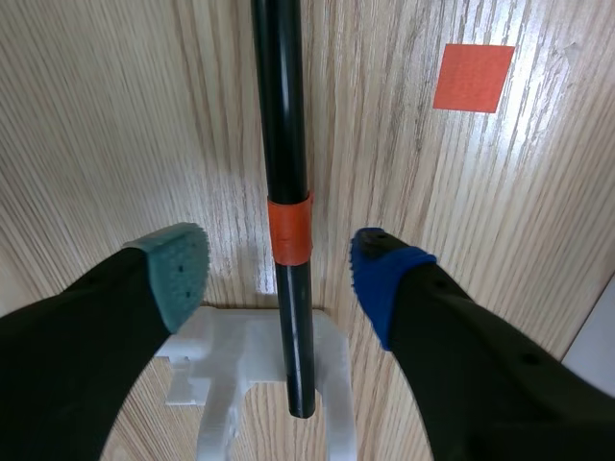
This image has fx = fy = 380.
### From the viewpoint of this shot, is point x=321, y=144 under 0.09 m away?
No.

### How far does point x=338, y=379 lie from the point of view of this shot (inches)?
5.9

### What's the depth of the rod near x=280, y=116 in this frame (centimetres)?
9.7

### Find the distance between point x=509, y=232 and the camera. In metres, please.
0.145

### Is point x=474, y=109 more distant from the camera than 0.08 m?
Yes.

